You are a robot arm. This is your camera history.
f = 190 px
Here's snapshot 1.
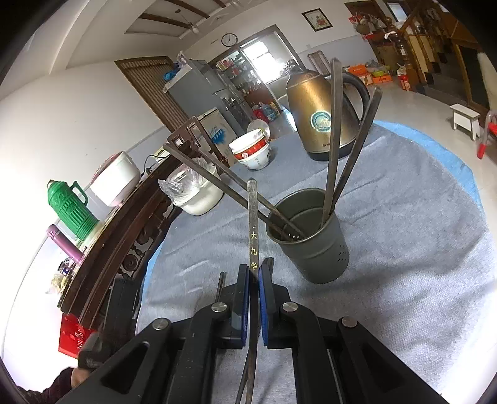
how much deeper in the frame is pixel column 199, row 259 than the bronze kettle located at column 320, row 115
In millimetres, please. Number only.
84
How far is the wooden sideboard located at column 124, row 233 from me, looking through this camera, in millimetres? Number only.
553
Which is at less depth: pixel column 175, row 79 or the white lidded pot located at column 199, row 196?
white lidded pot located at column 199, row 196
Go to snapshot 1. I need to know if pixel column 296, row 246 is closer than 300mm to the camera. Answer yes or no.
Yes
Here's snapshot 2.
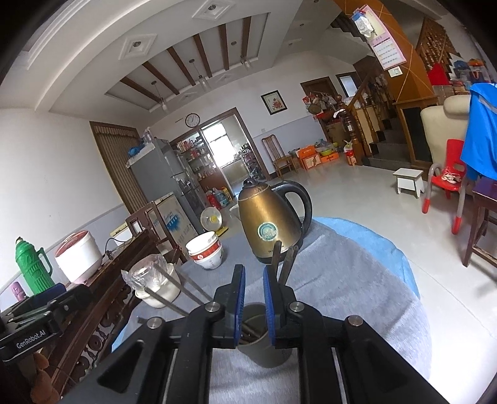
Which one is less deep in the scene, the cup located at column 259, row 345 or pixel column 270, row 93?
cup located at column 259, row 345
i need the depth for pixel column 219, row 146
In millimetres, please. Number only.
4525
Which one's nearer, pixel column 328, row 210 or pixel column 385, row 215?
pixel column 385, row 215
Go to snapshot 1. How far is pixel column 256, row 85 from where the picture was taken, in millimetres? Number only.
3610
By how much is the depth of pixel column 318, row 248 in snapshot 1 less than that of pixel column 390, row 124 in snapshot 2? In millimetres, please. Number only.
2135
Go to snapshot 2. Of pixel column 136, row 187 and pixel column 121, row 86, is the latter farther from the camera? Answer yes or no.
No
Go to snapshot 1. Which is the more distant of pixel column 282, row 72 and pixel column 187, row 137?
pixel column 282, row 72
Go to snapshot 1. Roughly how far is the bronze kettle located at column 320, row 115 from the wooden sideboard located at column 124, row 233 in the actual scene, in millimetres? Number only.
676
